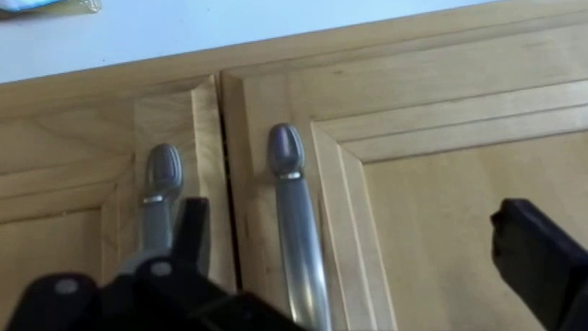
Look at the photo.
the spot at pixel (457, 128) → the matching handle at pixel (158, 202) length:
0.132 metres
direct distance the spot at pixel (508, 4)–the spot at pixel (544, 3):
0.016 metres
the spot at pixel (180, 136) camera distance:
0.235 metres
